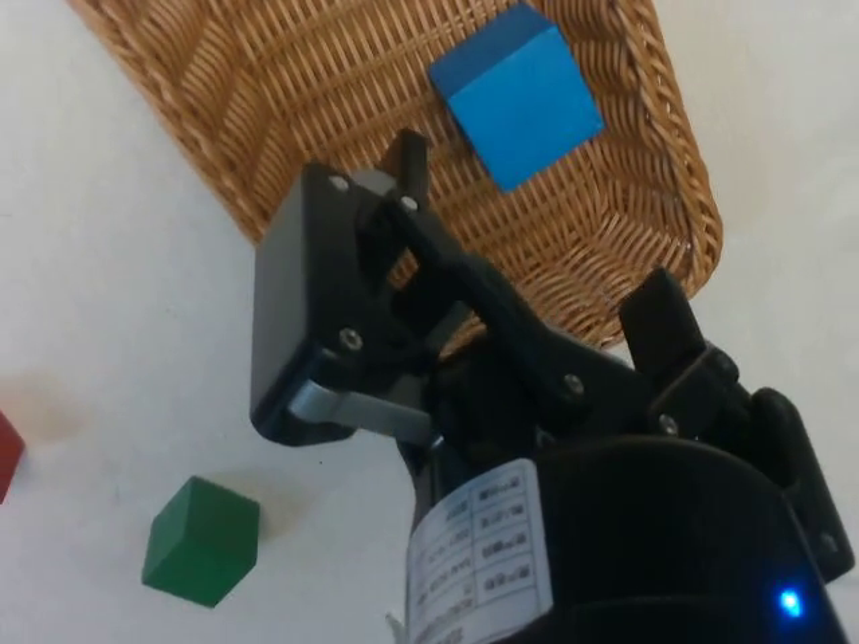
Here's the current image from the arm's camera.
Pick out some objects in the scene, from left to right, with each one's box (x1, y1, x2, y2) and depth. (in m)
red cube: [0, 412, 24, 503]; 0.465 m
brown wicker basket: [71, 0, 722, 345]; 0.357 m
green cube: [142, 476, 260, 608]; 0.477 m
blue cube: [430, 4, 604, 192]; 0.331 m

